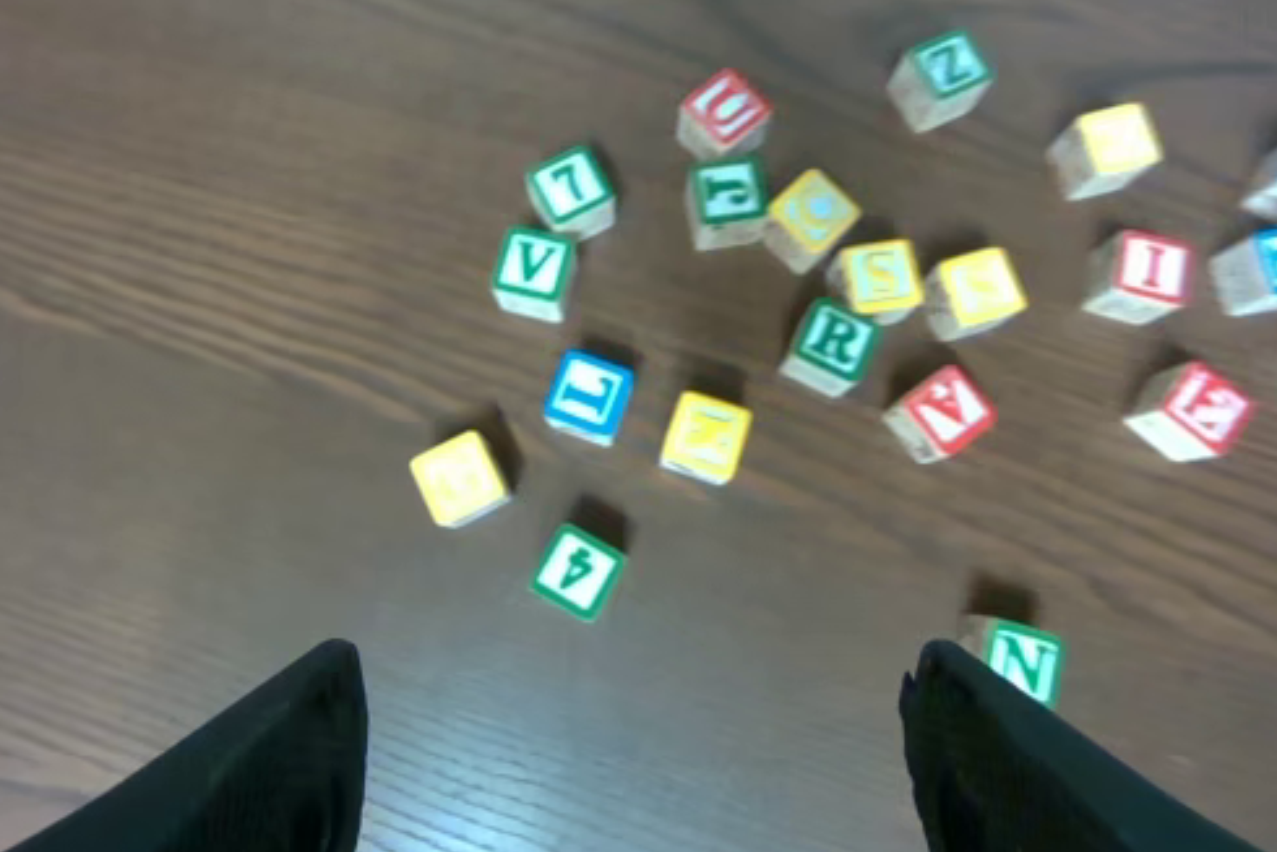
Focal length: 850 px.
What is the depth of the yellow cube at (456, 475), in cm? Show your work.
Real size ≈ 3.3 cm
Opposite edges: (441, 444), (477, 516)
Apparent size = √((477 − 441)² + (516 − 444)²) = 80 px
Depth = focal length × real size ÷ apparent size = 850 × 3.3 ÷ 80 = 35.1 cm
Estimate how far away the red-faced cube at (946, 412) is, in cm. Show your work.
Real size ≈ 3.8 cm
Opposite edges: (905, 444), (977, 388)
Apparent size = √((977 − 905)² + (444 − 388)²) = 91 px
Depth = focal length × real size ÷ apparent size = 850 × 3.8 ÷ 91 = 35.5 cm
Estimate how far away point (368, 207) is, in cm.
40.3
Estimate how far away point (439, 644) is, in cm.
36.3
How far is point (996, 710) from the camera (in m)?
0.075
